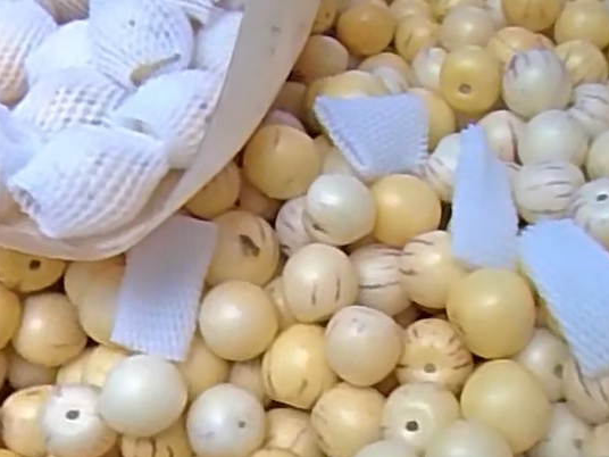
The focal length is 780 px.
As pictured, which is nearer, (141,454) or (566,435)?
(566,435)

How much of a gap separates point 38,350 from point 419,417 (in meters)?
0.318

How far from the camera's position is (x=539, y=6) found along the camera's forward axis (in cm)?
70.3

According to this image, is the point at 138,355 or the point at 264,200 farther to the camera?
the point at 264,200

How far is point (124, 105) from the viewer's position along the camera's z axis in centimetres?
56.3

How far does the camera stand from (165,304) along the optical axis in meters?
0.570

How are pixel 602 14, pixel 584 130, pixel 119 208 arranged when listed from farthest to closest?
pixel 602 14, pixel 584 130, pixel 119 208

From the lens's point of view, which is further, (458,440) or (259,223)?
(259,223)

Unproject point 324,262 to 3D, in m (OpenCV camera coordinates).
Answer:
(0.015, 0.024, 0.565)

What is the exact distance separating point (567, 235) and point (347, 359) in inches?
6.95

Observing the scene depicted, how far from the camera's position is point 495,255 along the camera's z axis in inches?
20.62

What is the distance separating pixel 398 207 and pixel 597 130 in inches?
7.04

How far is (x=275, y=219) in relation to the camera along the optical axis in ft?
2.073

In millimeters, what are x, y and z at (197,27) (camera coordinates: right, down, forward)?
(-83, -157, 620)

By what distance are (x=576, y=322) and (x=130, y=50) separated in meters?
0.362

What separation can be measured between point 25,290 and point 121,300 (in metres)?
0.102

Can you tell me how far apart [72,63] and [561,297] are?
1.287 ft

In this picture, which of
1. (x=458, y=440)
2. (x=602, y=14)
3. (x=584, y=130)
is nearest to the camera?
(x=458, y=440)

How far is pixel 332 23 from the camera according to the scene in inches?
30.78

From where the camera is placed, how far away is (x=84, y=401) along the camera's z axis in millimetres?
557

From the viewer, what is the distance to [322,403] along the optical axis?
549mm

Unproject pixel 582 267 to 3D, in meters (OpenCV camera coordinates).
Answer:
(0.179, 0.025, 0.490)

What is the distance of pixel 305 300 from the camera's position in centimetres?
56.0
